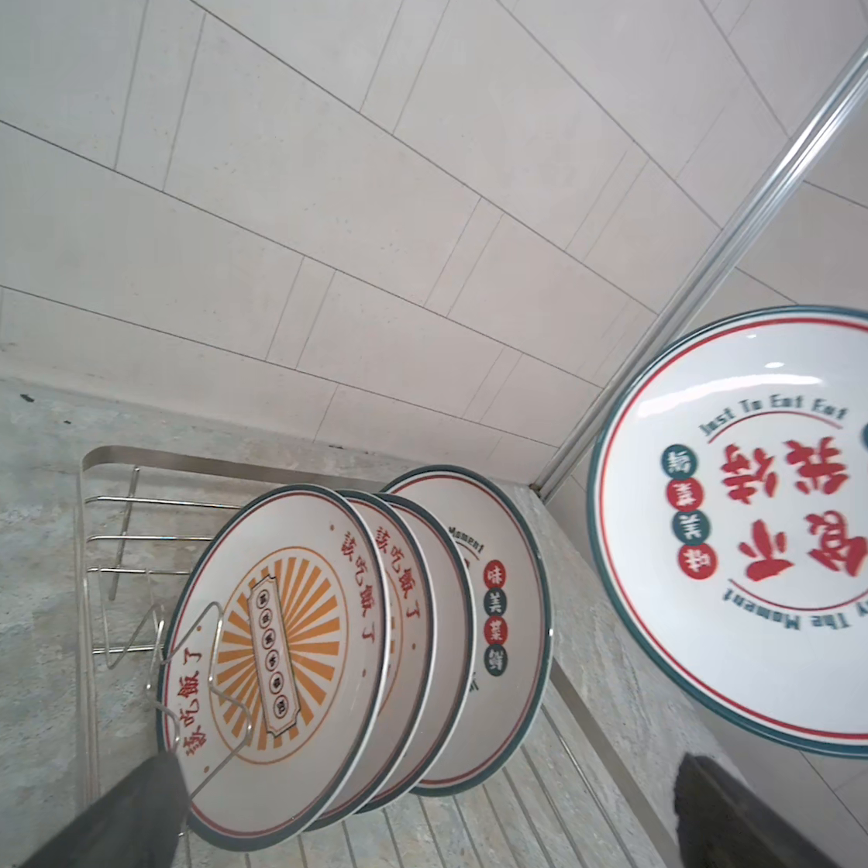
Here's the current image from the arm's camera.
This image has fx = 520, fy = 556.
> To get my fingers lined up with the dish rack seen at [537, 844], which way and how far do I move sideways?
a. 8.2 centimeters right
b. 8.2 centimeters left
a.
> Report the distance the dish rack lies ahead of the fingertips along the gripper's heading.
a. 8.7 centimeters
b. 17.1 centimeters
b.
> How much should the hand move up or down, in its own frame, to line up with the dish rack?
a. 32.0 centimeters up
b. 32.0 centimeters down
b.
